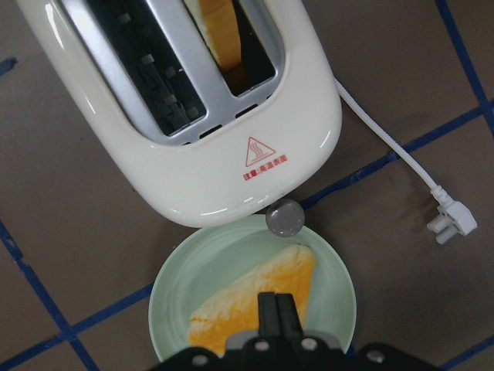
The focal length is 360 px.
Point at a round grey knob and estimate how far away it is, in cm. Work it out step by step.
Location: (283, 218)
Opposite edges: (265, 217), (304, 217)
Apparent size = 304 − 265 = 39 px
Real size ≈ 2.4 cm
Distance = focal length × real size ÷ apparent size = 360 × 2.4 ÷ 39 = 22.2 cm
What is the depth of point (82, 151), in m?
0.336
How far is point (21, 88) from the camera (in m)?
0.326
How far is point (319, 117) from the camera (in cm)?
19.0
